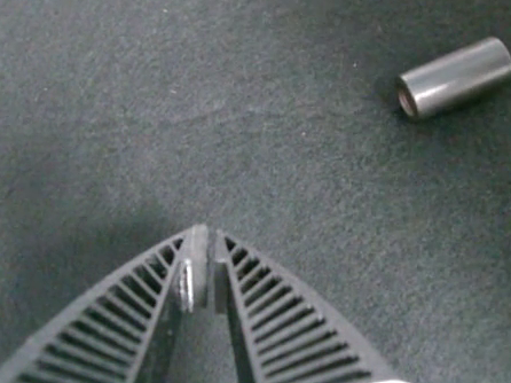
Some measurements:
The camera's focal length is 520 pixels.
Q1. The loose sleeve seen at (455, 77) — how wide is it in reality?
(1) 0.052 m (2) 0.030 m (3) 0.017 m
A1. 3

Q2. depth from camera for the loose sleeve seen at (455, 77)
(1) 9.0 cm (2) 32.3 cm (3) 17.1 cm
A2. 3

